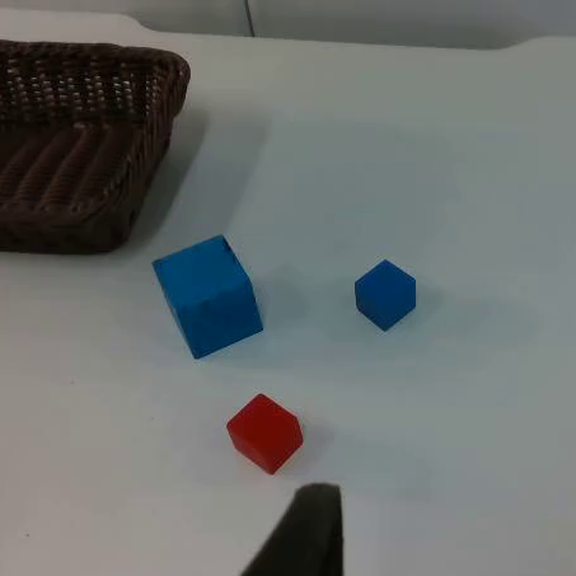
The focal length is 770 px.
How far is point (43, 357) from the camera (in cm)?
51.1
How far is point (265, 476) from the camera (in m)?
0.44
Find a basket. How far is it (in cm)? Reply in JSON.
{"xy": [71, 120], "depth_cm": 65.5}
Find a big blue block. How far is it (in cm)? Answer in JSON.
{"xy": [204, 280], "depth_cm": 47.8}
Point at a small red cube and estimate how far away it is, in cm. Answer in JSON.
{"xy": [266, 432], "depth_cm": 43.1}
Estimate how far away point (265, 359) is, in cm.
49.9
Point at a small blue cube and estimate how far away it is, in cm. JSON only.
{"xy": [384, 289], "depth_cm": 49.5}
